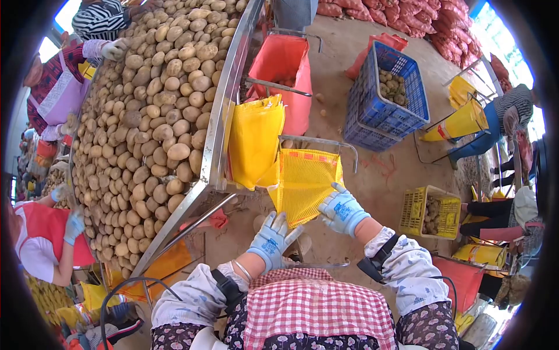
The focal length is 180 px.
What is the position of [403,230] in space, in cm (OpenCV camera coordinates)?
(95.5, 37.9, 105.7)

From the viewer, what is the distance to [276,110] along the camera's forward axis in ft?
2.162

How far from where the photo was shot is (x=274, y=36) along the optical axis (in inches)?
23.22

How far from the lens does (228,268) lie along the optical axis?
12.79 inches

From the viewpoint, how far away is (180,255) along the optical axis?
1099mm

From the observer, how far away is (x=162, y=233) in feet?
1.313

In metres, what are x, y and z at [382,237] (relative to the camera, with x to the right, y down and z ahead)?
(0.221, 0.119, 0.311)

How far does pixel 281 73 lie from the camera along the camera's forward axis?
0.789m

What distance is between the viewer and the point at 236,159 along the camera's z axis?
2.248 ft

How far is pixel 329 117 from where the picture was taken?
128.8cm

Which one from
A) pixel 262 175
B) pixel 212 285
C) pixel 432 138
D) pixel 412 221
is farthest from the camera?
pixel 432 138

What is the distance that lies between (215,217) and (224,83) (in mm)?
944

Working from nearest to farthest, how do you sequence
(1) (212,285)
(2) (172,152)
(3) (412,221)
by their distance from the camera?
(1) (212,285) < (2) (172,152) < (3) (412,221)

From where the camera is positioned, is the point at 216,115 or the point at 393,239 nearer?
the point at 393,239

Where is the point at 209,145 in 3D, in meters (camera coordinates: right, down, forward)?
(-0.160, -0.081, 0.402)

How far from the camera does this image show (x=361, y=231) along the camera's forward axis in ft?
1.170

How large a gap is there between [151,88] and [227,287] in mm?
590

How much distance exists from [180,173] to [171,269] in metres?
1.020

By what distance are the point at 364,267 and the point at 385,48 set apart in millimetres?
1193

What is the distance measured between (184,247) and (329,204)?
1.176 m

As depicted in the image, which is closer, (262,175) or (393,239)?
(393,239)

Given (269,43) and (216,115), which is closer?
(216,115)

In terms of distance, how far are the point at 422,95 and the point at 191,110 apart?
1.148 meters
